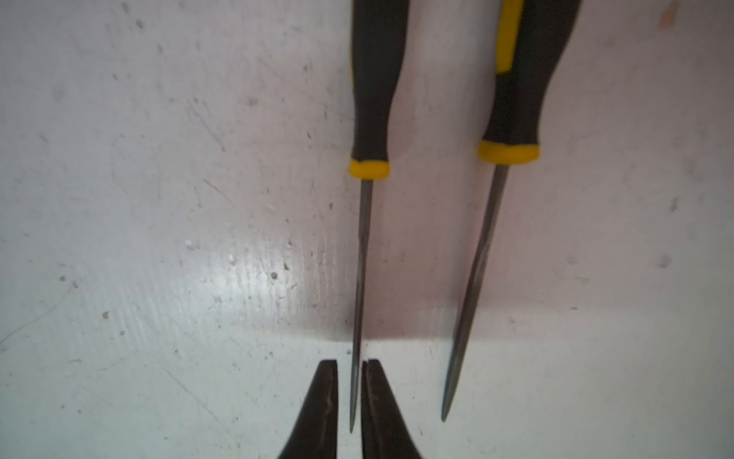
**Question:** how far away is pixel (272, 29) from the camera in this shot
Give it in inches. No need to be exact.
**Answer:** 3

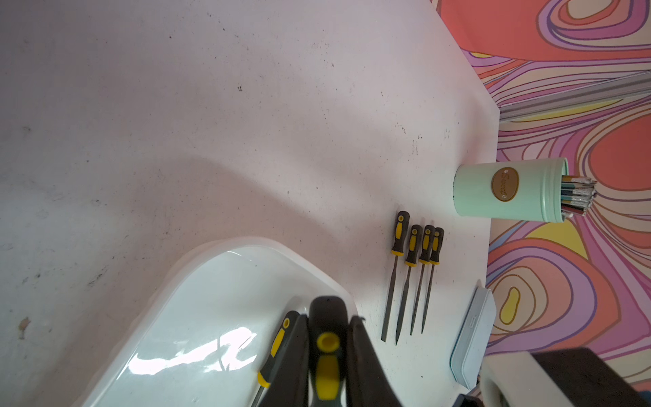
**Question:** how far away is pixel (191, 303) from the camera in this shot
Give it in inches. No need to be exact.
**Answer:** 7

